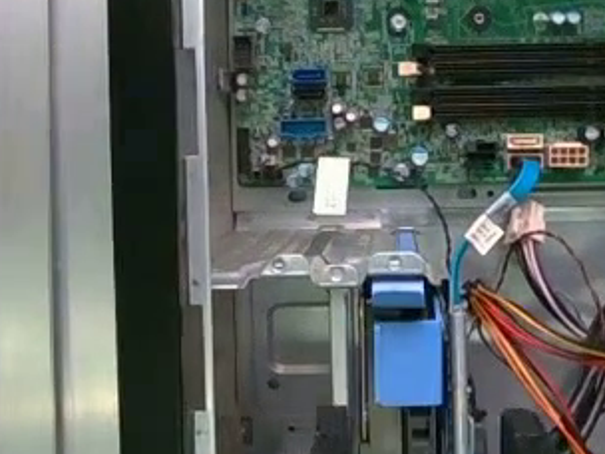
What's the distance from my viewpoint to the drive cage at 263,339? A rough figure will do. Use a full sentence.
The drive cage at 263,339 lies at roughly 41 centimeters from the camera.
Which sits in front relative to the camera, the spot at pixel 297,148 or the disk at 406,359? Use a full sentence.
From the camera's viewpoint, the closer of the spot at pixel 297,148 and the disk at 406,359 is the disk at 406,359.
Distance of the spot at pixel 26,128 from camera < 20 centimeters? Return a boolean.
false
Estimate the distance that separates the drive cage at 263,339 and the disk at 406,359. A rough figure will do. Use a full sentence.
The drive cage at 263,339 and the disk at 406,359 sit about 17 centimeters from each other.
Tell me the distance from the viewpoint to the spot at pixel 28,66. A rough figure will do. Use a full sentence.
Looking through the camera, the spot at pixel 28,66 is about 42 centimeters away.
What depth would a depth sensor at the camera report for the spot at pixel 349,54? A rough figure will do. Use a full sentence.
Along the camera's viewing axis, the spot at pixel 349,54 is 38 centimeters out.
what depth is the spot at pixel 524,86 at
A rough figure will do. Use a full sentence.
The photo places the spot at pixel 524,86 at a depth of 36 centimeters.
What is the Euclidean distance between the spot at pixel 297,148 and the spot at pixel 349,54? A rough figure will do. Use a full sentence.
The spot at pixel 297,148 and the spot at pixel 349,54 sit about 5 centimeters from each other.
